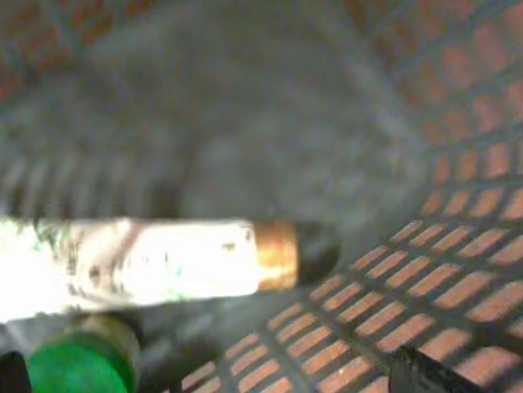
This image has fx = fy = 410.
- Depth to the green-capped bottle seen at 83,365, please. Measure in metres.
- approx. 0.216 metres
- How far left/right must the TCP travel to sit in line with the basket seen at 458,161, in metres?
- right 0.169 metres
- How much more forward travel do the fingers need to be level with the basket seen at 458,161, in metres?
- approx. 0.200 metres
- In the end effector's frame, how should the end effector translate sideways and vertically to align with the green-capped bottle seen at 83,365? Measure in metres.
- left 0.068 metres and down 0.089 metres
